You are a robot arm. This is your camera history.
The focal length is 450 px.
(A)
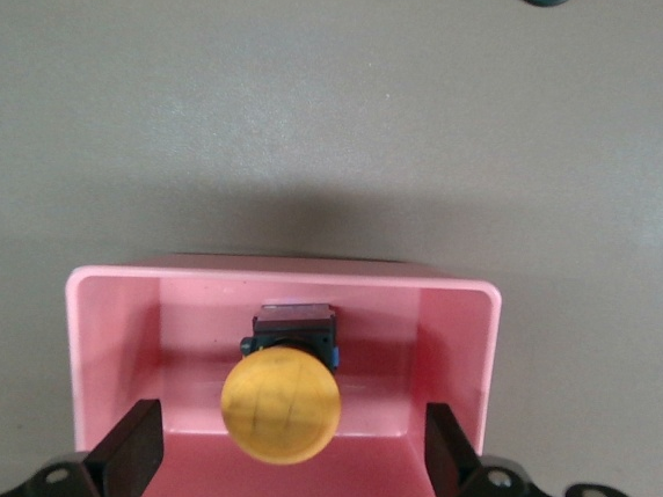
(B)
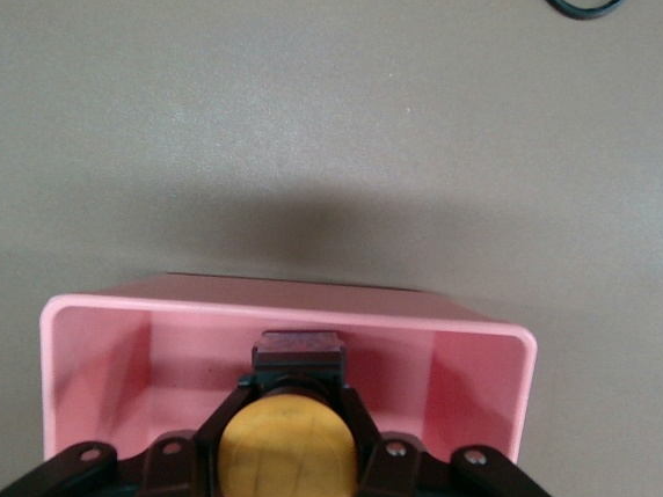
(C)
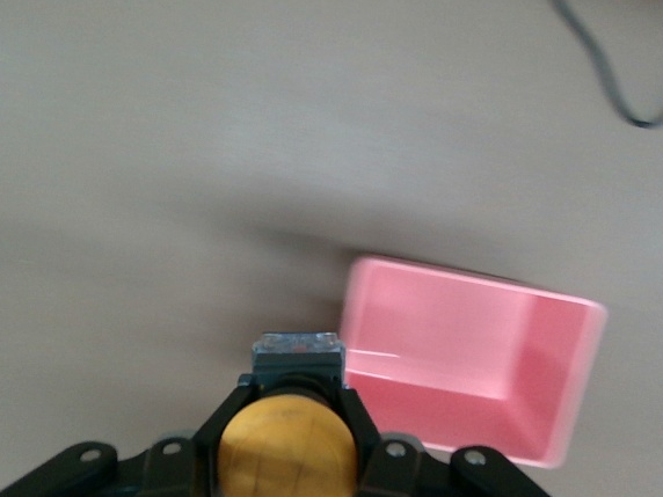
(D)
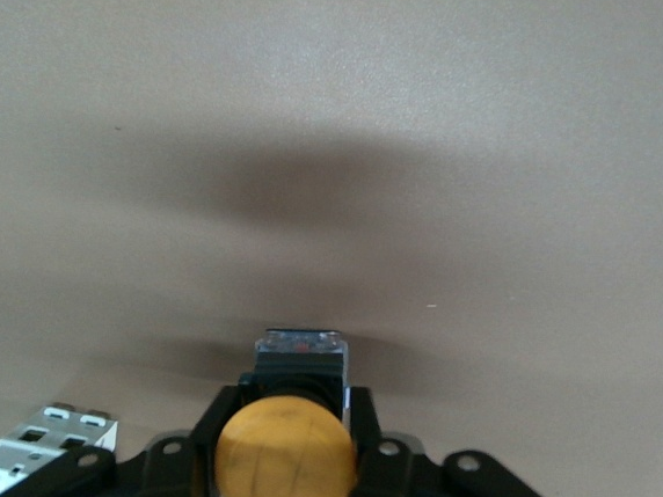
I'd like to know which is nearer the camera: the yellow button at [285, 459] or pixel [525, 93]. The yellow button at [285, 459].
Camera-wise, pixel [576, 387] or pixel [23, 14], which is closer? Pixel [23, 14].
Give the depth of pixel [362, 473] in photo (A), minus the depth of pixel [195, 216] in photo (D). 3cm.
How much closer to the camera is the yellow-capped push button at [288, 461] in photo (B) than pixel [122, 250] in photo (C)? 21cm.
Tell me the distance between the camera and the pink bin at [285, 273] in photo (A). 15cm.
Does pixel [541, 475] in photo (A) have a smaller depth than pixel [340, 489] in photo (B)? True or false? False.
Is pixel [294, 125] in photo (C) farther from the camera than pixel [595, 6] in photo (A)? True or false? True.
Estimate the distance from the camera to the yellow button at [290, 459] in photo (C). 12cm.
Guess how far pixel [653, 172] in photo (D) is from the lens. 17cm.
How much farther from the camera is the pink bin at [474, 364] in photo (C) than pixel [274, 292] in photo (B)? 17cm.
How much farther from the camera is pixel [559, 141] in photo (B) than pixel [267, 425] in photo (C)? 8cm.
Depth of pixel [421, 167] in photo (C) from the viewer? 32cm.
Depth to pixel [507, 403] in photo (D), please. 20cm.
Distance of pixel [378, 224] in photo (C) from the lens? 33cm.
